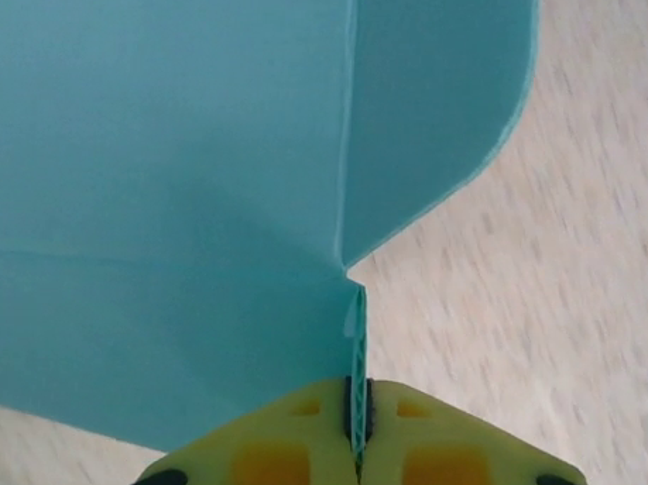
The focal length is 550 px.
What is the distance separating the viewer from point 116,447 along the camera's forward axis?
0.643 ft

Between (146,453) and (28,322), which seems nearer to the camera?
(28,322)

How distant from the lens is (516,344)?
221 mm

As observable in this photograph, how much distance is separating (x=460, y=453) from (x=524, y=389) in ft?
0.549

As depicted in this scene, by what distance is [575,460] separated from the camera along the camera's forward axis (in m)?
0.223

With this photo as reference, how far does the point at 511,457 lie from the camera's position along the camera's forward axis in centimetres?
6.6

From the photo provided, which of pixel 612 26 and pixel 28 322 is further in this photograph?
pixel 612 26

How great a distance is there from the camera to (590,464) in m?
0.224

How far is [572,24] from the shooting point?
234mm

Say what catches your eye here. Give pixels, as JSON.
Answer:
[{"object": "sheet", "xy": [156, 114]}]

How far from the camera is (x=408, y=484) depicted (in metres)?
0.067

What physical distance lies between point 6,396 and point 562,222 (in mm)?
213

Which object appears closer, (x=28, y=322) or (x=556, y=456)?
(x=28, y=322)

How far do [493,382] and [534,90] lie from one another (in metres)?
0.124

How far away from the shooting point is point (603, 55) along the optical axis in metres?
0.236

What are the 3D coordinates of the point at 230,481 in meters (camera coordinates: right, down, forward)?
(-0.010, 0.027, 0.064)

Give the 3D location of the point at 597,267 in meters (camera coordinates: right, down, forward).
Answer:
(0.117, 0.011, 0.229)

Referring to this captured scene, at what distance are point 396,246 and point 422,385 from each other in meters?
0.055
